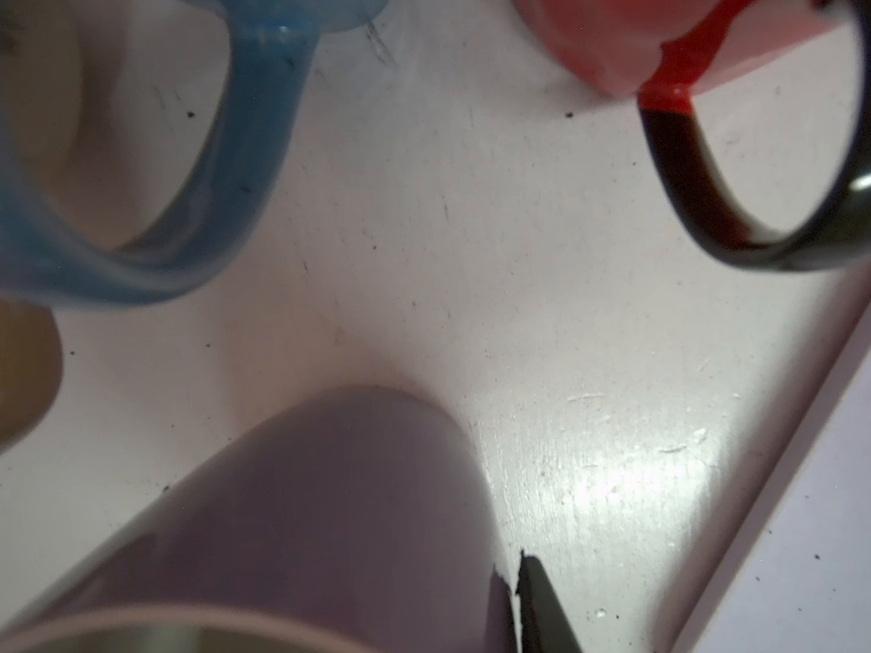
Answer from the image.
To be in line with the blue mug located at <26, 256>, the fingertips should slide 4 centimeters to the left.
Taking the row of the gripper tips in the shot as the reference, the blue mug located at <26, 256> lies above it.
